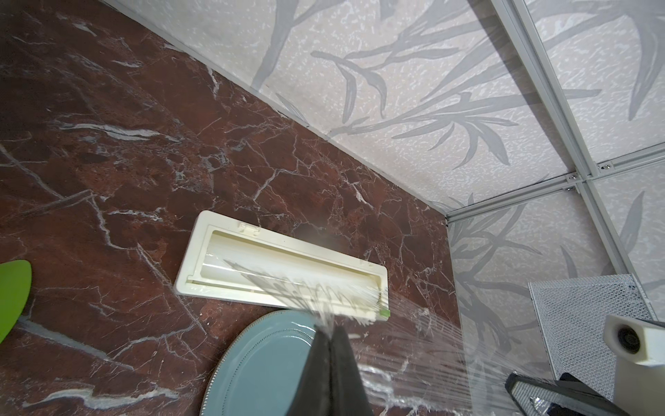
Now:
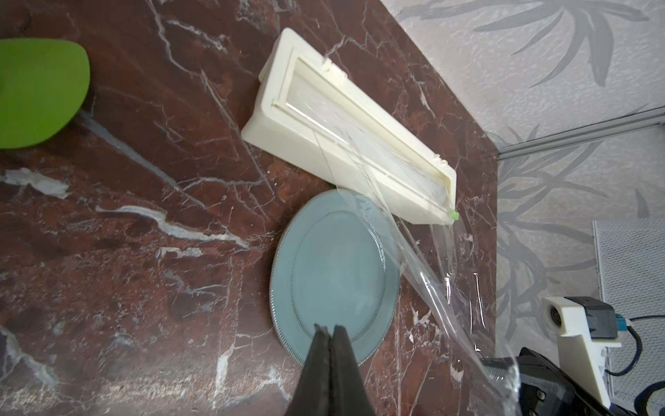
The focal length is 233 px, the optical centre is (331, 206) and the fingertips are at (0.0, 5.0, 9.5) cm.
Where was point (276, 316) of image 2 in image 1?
out of view
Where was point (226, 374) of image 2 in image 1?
out of view
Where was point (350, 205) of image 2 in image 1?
[284, 324]
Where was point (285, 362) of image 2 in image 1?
out of view
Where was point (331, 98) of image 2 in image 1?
[249, 248]
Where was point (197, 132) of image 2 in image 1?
[130, 300]
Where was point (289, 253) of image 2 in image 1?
[219, 394]
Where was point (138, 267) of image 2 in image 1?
out of view
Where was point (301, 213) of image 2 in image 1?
[232, 348]
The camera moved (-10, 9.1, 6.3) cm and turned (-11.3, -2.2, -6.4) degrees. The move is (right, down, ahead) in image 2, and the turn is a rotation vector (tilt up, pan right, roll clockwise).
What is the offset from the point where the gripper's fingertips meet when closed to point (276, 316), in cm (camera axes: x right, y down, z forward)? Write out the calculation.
Match in image 1: out of view, so can't triangulate
Depth by eye ≈ 24.7 cm
Right of the camera ≈ -5.8 cm
Down from the camera ≈ 10.8 cm
Offset = (right, down, depth) - fingertips = (-5.8, 10.8, 24.7) - (0.0, 5.0, 9.5) = (-5.8, 5.8, 15.2) cm
Between the fingers? no
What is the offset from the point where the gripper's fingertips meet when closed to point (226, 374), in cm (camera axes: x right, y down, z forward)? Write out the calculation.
Match in image 1: out of view, so can't triangulate
Depth by eye ≈ 23.3 cm
Right of the camera ≈ -10.5 cm
Down from the camera ≈ 15.7 cm
Offset = (right, down, depth) - fingertips = (-10.5, 15.7, 23.3) - (0.0, 5.0, 9.5) = (-10.5, 10.7, 13.8) cm
Between the fingers? no
